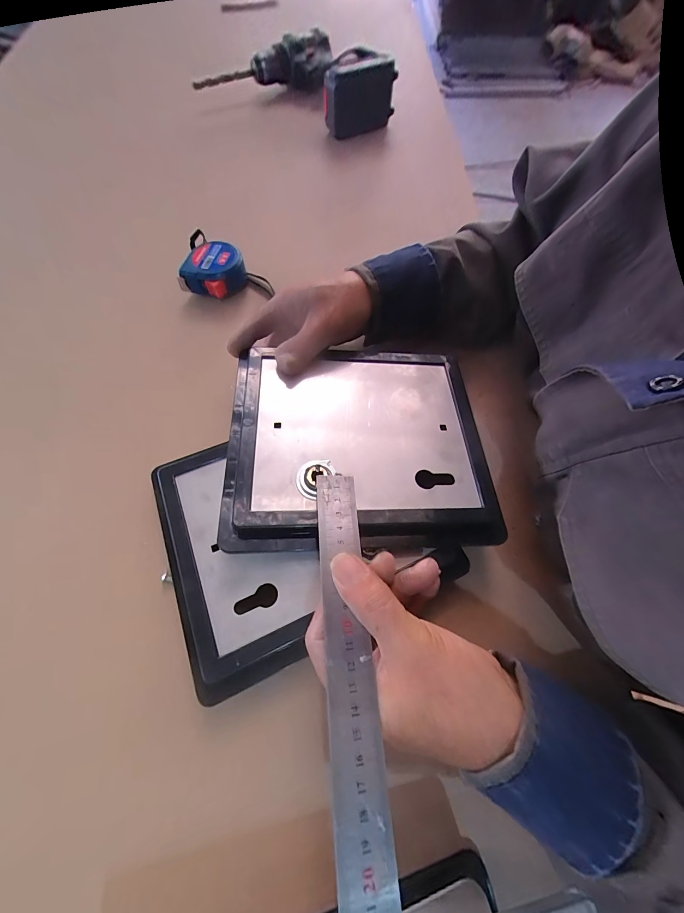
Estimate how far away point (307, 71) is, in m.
0.47
